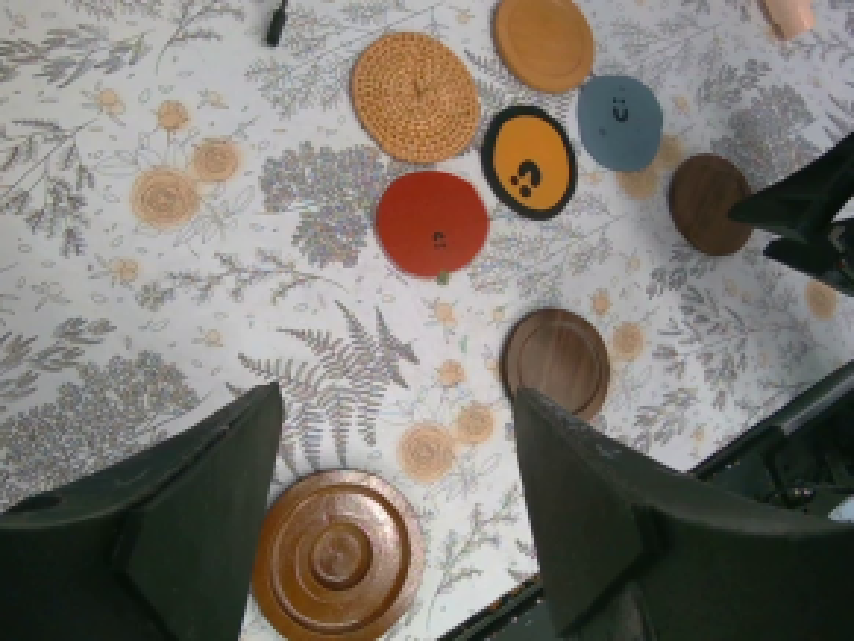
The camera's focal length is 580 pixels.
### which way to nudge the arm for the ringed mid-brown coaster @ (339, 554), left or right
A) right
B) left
B

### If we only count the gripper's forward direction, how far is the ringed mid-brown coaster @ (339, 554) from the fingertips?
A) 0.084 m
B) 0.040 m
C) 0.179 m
B

